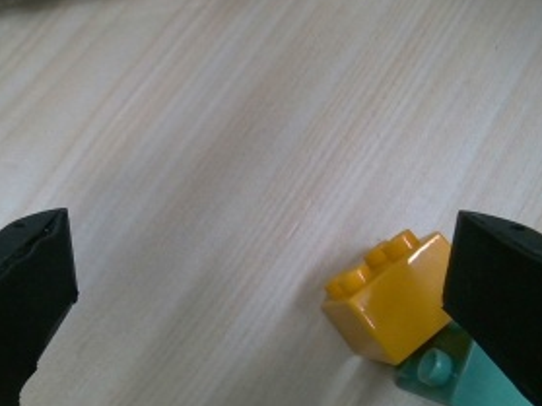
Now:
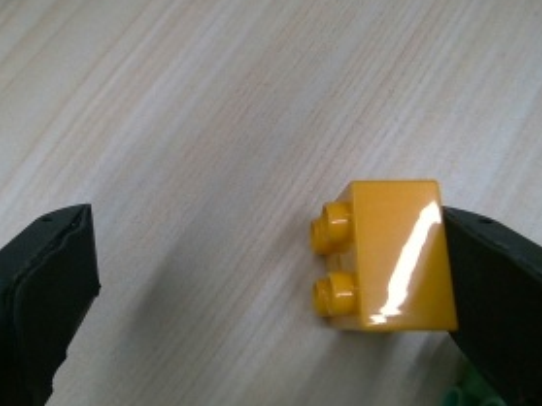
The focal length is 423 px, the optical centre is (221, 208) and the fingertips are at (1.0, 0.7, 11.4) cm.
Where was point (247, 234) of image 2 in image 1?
[251, 233]
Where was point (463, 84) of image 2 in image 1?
[434, 107]
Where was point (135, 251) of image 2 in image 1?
[155, 247]
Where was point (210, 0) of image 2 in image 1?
[219, 28]
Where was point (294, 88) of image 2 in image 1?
[291, 108]
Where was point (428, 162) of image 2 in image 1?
[404, 173]
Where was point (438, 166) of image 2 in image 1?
[412, 177]
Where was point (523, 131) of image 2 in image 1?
[483, 148]
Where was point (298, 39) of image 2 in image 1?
[295, 65]
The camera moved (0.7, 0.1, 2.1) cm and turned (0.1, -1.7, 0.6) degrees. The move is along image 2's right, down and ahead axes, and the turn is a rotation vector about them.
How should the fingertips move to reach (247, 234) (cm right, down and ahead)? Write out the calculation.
Match in image 1: (251, 233)
Lens distortion: small
Without the rotation = (251, 233) rotated by (-0.1, 1.7, -0.6) degrees = (264, 233)
Shift in x = 264 − 247 = 17 px
Pixels from centre = 264 − 221 = 43 px
Depth = (focal length × move right − pixels from centre × move ahead) ÷ shift = (423 × 0.7 − 43 × 2.1) ÷ 17 = (296.1 − 90.3) ÷ 17 = 205.8 ÷ 17 = 12.1 cm
Right of the camera = (x − centre x) × depth ÷ focal length = (247 − 221) × 12.1 ÷ 423 = 0.7 cm
Down from the camera = (y − centre y) × depth ÷ focal length = (234 − 208) × 12.1 ÷ 423 = 0.7 cm
From the fingertips = (right, down, depth) − fingertips = (0.7, 0.7, 12.1) − (1.0, 0.7, 11.4) = (-0.3, 0.0, 0.7) cm
Would the fingertips close on that exact spot? maybe
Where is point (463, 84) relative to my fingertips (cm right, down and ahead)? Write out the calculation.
Match in image 1: (434, 107)
Lens distortion: small
Without the rotation = (434, 107) rotated by (-0.1, 1.7, -0.6) degrees = (449, 104)
Shift in y = 104 − 84 = 20 px
Pixels from centre = 104 − 208 = -104 px
Depth = (focal length × move down − pixels from centre × move ahead) ÷ shift = (423 × 0.1 − (-104) × 2.1) ÷ 20 = (42.3 − (-218.4)) ÷ 20 = 260.7 ÷ 20 = 13.0 cm
Right of the camera = (x − centre x) × depth ÷ focal length = (463 − 221) × 13.0 ÷ 423 = 7.4 cm
Down from the camera = (y − centre y) × depth ÷ focal length = (84 − 208) × 13.0 ÷ 423 = -3.8 cm
From the fingertips = (right, down, depth) − fingertips = (7.4, -3.8, 13.0) − (1.0, 0.7, 11.4) = (6.4, -4.5, 1.6) cm
Would the fingertips close on that exact spot? no
